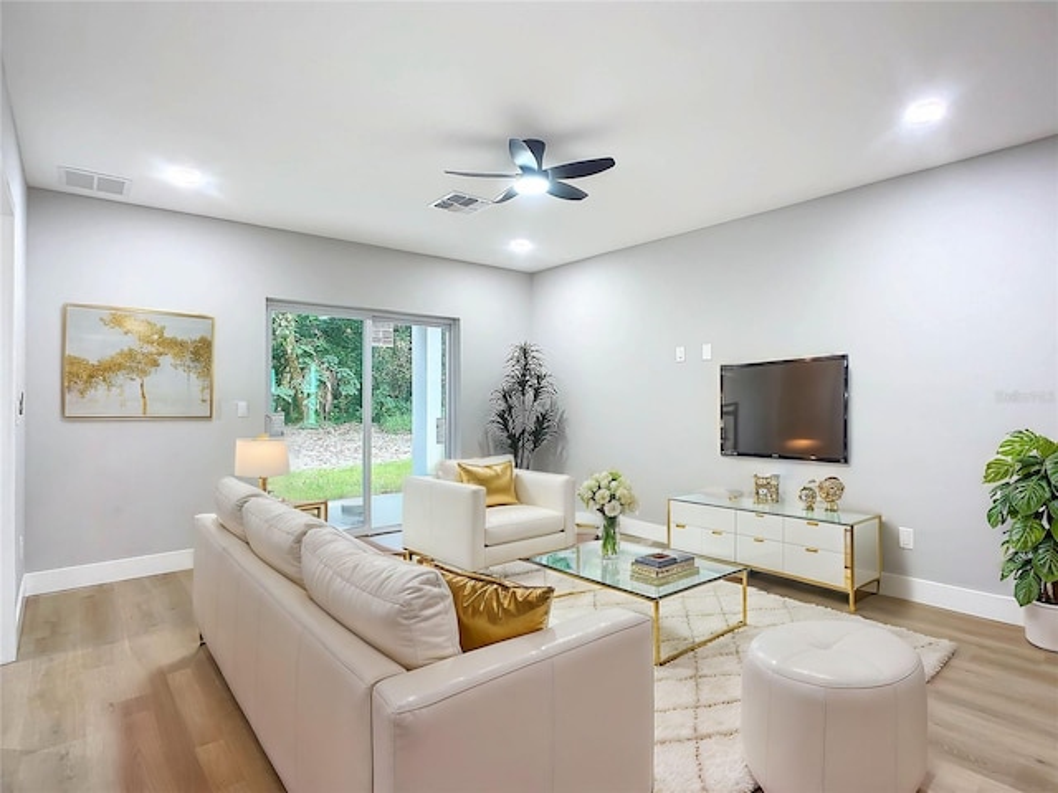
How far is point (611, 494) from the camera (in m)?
3.449
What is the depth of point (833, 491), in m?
4.043
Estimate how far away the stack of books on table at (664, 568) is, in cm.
309.4
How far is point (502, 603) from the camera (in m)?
1.641
